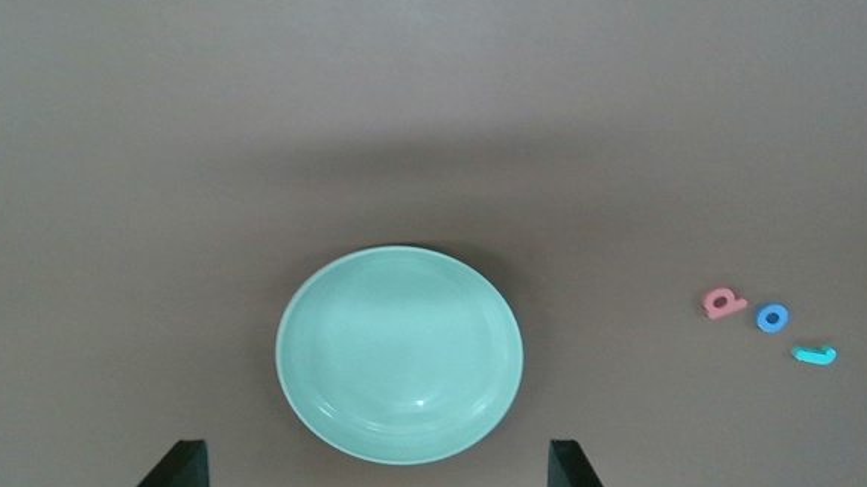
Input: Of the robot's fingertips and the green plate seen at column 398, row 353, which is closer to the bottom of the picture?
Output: The robot's fingertips are closer to the bottom edge than the green plate seen at column 398, row 353.
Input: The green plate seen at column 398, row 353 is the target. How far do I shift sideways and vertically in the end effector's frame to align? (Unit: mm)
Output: Move 5 mm to the left and 67 mm down.
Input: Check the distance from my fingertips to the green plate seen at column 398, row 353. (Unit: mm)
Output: That's about 326 mm.
